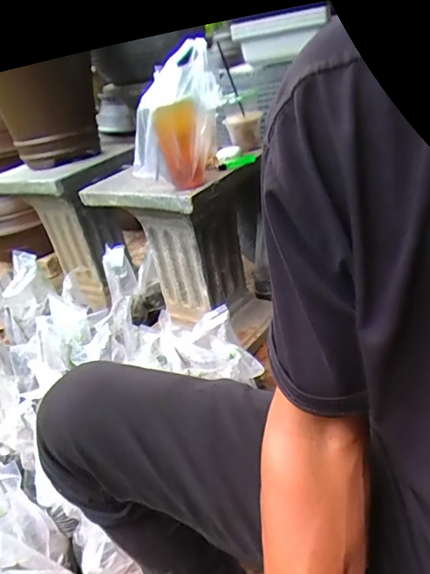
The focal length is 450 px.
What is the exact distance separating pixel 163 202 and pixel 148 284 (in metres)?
0.460

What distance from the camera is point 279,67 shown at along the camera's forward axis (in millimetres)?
1226

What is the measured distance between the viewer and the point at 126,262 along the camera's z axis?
1.156 m

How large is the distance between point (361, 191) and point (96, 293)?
1217 millimetres

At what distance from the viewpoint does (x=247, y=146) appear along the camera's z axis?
40.34 inches

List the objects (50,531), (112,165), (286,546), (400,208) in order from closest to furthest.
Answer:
1. (400,208)
2. (286,546)
3. (50,531)
4. (112,165)

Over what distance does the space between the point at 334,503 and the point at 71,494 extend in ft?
0.768

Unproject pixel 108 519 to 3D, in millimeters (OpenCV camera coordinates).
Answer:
(-99, 216, 421)

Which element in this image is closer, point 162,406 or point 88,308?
point 162,406

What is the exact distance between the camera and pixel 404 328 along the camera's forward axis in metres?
0.243

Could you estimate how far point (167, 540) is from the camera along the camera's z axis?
0.450 m

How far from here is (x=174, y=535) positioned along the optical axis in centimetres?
45.4

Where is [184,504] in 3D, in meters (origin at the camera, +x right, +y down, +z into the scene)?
(-0.025, 0.179, 0.373)

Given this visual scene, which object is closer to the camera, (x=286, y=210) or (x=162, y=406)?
(x=286, y=210)

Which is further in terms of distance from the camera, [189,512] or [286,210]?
[189,512]

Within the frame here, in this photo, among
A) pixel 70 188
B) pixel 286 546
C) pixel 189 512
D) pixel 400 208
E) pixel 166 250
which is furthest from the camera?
pixel 70 188

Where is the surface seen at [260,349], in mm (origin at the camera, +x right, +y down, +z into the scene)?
(110, 151, 1098)

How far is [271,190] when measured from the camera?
0.832 ft

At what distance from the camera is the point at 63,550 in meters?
0.655

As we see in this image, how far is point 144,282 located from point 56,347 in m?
0.360

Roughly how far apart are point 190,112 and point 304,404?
62.8cm

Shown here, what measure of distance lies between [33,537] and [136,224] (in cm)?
134.5

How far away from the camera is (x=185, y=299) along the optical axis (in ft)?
3.607
